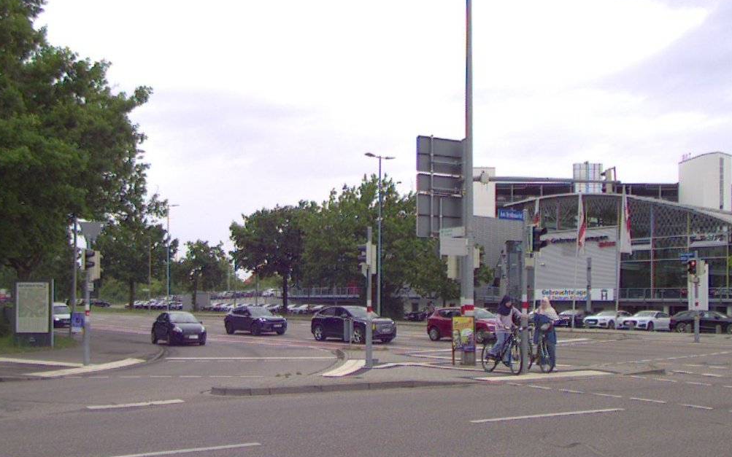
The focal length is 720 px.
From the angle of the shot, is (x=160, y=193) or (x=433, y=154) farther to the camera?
(x=160, y=193)

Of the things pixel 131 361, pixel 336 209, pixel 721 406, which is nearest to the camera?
pixel 721 406

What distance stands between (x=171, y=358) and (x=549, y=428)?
45.3 feet

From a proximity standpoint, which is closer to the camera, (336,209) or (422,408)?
(422,408)

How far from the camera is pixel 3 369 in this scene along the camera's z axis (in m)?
14.5

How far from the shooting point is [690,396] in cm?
1195

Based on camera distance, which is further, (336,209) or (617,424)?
(336,209)

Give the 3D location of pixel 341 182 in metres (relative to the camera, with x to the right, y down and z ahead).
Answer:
(-2.44, -4.06, 67.49)

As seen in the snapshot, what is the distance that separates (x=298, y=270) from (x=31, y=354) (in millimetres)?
53245

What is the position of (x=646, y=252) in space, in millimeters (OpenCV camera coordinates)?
(23799, 2163, 65743)

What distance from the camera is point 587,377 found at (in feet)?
47.9

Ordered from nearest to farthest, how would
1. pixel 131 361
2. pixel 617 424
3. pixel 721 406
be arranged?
1. pixel 617 424
2. pixel 721 406
3. pixel 131 361

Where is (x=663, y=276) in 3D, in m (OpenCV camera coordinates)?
(26.18, 4.28, 68.27)

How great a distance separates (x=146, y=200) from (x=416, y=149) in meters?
20.7

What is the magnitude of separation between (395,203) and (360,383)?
173ft

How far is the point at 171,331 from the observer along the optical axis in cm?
3059

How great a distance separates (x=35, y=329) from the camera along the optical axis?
78.8ft

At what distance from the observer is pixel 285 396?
10499 millimetres

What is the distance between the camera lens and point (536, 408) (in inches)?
391

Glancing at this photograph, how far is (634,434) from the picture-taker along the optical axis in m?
8.18

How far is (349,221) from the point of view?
6249 cm

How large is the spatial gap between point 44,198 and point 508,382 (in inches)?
801

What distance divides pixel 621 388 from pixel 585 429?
4661 millimetres
